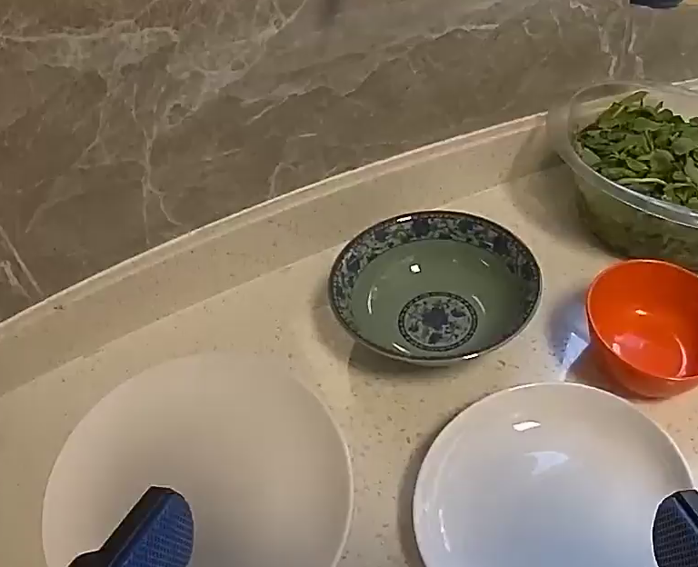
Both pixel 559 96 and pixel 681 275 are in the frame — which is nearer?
pixel 681 275

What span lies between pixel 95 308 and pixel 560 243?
404 mm

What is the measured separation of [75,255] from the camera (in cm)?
41.6

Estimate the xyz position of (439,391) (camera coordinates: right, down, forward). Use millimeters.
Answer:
(63, 75, 391)

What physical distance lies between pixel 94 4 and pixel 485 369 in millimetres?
371

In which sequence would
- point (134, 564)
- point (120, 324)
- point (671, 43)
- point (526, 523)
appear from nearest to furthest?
point (134, 564), point (526, 523), point (120, 324), point (671, 43)

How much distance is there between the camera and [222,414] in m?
0.40

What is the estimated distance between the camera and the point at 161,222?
17.15 inches

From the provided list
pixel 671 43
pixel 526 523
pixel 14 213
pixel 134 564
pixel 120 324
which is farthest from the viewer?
pixel 671 43

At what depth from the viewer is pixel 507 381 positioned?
38.9cm

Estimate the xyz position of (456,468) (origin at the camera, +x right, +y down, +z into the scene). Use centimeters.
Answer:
(6.8, 11.8, 34.7)

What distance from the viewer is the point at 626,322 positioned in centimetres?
39.4

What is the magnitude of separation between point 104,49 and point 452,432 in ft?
1.12

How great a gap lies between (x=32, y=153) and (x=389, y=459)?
328mm

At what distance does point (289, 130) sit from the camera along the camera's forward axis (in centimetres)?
43.6

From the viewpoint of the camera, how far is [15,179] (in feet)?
1.17

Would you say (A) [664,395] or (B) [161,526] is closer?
(B) [161,526]

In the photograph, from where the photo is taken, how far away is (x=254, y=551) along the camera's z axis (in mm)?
323

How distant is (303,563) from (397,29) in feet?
1.26

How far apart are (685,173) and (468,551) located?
0.36 m

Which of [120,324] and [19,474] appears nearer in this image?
[19,474]

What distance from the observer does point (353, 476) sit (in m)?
0.35

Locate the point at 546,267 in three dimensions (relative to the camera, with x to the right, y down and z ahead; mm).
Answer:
(167, -16, 465)
